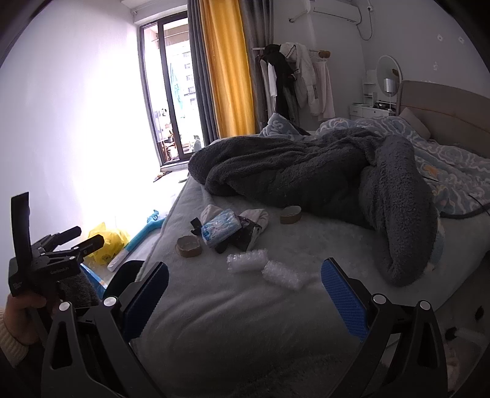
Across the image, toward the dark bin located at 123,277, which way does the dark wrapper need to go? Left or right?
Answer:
left
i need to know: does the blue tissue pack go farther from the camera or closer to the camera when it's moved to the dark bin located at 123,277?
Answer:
farther
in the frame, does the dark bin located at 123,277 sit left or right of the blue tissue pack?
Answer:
left
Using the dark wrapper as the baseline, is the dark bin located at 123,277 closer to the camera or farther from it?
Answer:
farther
